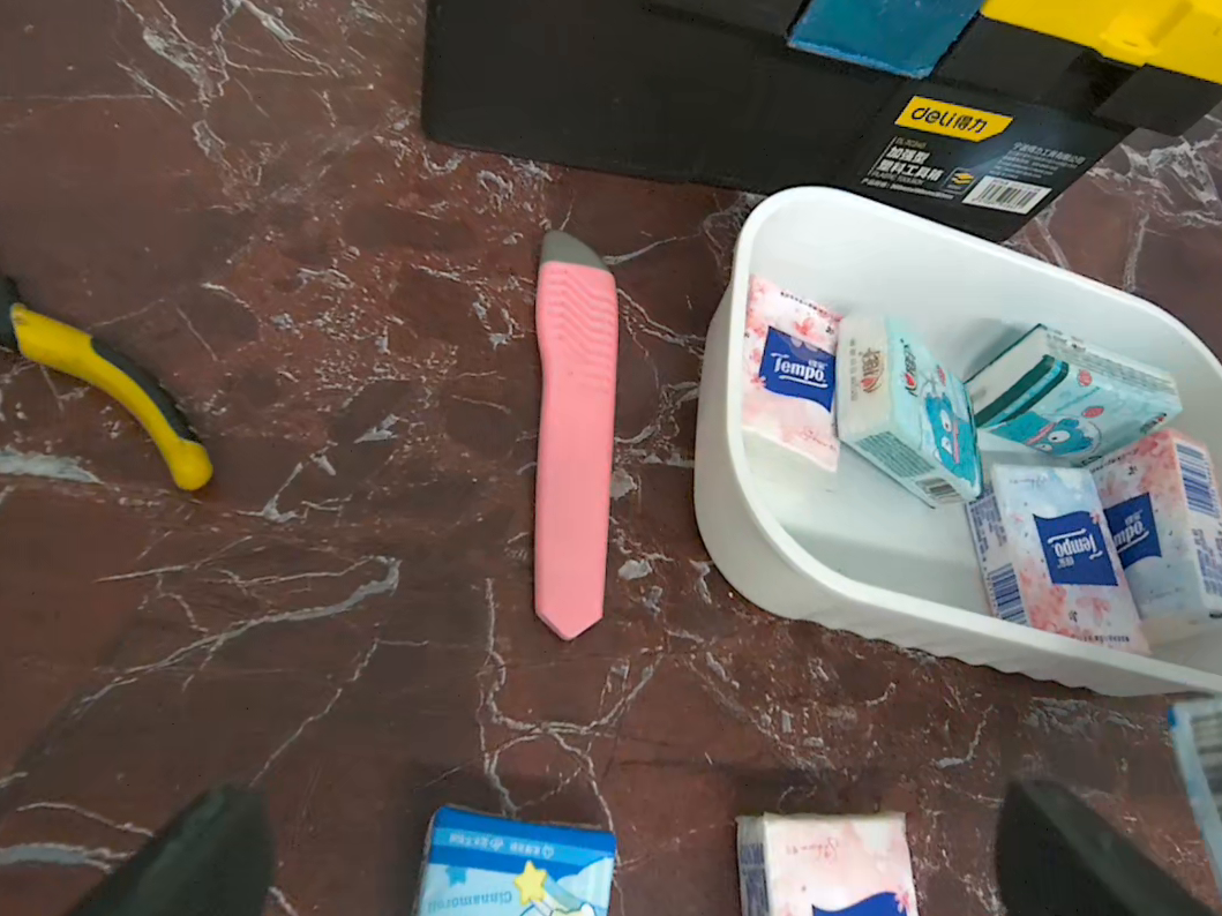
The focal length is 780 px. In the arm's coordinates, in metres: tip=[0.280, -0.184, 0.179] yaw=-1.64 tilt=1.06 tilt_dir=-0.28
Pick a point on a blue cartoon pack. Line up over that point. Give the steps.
Blue cartoon pack: at (512, 894)
Where the gripper would land: (449, 852)
Gap right in the picture: about 0.018 m
Gap up in the picture: about -0.010 m
Picture right, in the arm's axes = (cos(yaw), sin(yaw)) = (cos(-1.64), sin(-1.64)) = (-0.069, -0.998)
Picture up, in the arm's axes = (-sin(yaw), cos(yaw)) = (0.998, -0.069)
Move = gap right * picture right + gap up * picture up = 0.018 * (-0.069, -0.998) + (-0.010) * (0.998, -0.069) = (-0.011, -0.017) m
Target = tip + move = (0.280, -0.184) + (-0.011, -0.017) = (0.269, -0.201) m
Length of the move = sqrt((-0.011)^2 + (-0.017)^2) = 0.02025 m
Lined up to begin with (within 0.02 m)? 0.02025 >= 0.02, so no
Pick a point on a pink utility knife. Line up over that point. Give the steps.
Pink utility knife: at (575, 308)
Where the gripper would land: (449, 852)
Gap right in the picture: about 0.031 m
Gap up in the picture: about 0.182 m
Picture right, in the arm's axes = (cos(yaw), sin(yaw)) = (cos(-1.64), sin(-1.64)) = (-0.069, -0.998)
Picture up, in the arm's axes = (-sin(yaw), cos(yaw)) = (0.998, -0.069)
Move = gap right * picture right + gap up * picture up = 0.031 * (-0.069, -0.998) + 0.182 * (0.998, -0.069) = (0.179, -0.043) m
Target = tip + move = (0.280, -0.184) + (0.179, -0.043) = (0.459, -0.227) m
Length of the move = sqrt(0.179^2 + (-0.043)^2) = 0.184 m
Lined up to begin with (within 0.02 m)? 0.184 >= 0.02, so no
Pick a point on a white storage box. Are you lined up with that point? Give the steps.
White storage box: at (967, 284)
Where the gripper would land: (449, 852)
Gap right in the picture: about 0.202 m
Gap up in the picture: about 0.210 m
Picture right, in the arm's axes = (cos(yaw), sin(yaw)) = (cos(-1.64), sin(-1.64)) = (-0.069, -0.998)
Picture up, in the arm's axes = (-sin(yaw), cos(yaw)) = (0.998, -0.069)
Move = gap right * picture right + gap up * picture up = 0.202 * (-0.069, -0.998) + 0.210 * (0.998, -0.069) = (0.196, -0.216) m
Target = tip + move = (0.280, -0.184) + (0.196, -0.216) = (0.476, -0.400) m
Length of the move = sqrt(0.196^2 + (-0.216)^2) = 0.292 m
Lined up (within 0.02 m)? 0.292 >= 0.02, so no
